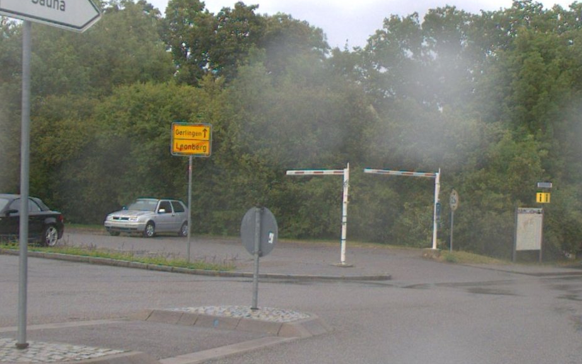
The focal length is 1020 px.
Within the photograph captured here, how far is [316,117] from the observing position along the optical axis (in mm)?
43270

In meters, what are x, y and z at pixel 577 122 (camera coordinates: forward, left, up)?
(66.57, -18.97, 3.76)

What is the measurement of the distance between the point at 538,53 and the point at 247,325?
49.5 meters

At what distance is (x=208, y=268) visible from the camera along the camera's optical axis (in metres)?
21.8

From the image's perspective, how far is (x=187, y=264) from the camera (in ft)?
71.7

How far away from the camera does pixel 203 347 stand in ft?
30.2

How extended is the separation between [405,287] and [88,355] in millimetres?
13032

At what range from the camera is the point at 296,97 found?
41.5 meters

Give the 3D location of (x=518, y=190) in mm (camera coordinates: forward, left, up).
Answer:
(40763, -9191, -326)

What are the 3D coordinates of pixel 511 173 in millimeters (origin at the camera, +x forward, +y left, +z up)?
(40327, -8824, 327)

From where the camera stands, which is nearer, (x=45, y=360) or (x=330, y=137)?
(x=45, y=360)

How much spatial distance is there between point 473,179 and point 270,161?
8.36 meters

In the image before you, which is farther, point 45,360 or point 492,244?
point 492,244

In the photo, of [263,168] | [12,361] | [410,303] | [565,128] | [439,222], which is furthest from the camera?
[565,128]

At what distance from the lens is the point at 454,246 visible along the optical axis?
35739 mm

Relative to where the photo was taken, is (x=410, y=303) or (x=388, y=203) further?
(x=388, y=203)

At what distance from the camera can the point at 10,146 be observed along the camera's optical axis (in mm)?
45566

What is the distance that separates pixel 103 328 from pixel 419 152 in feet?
103

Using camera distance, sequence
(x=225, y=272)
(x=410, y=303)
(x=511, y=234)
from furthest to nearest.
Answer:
(x=511, y=234)
(x=225, y=272)
(x=410, y=303)

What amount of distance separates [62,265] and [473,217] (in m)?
22.3

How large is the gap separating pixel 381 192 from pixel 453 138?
11.7 ft

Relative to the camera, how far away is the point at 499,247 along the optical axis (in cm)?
3878

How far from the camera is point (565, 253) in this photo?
139ft
